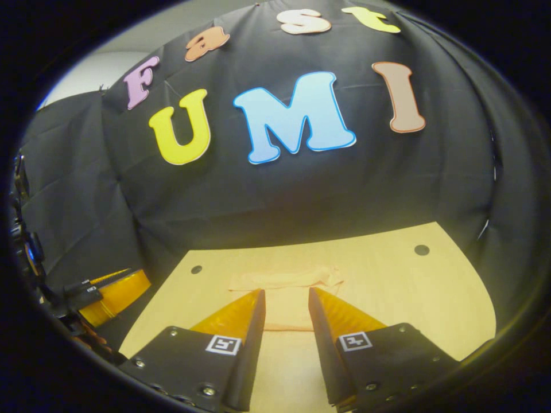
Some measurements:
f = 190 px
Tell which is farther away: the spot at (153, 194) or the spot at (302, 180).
The spot at (153, 194) lies farther out.
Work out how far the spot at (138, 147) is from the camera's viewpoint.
It's about 638 mm away.
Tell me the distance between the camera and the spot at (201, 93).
The camera is 494 mm from the spot at (201, 93).
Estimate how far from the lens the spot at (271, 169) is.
Looks like 566 mm.
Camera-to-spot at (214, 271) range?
It's about 619 mm away.
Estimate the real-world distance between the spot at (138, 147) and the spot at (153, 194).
About 276 mm.
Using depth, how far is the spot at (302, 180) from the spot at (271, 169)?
About 105 mm, straight-line.
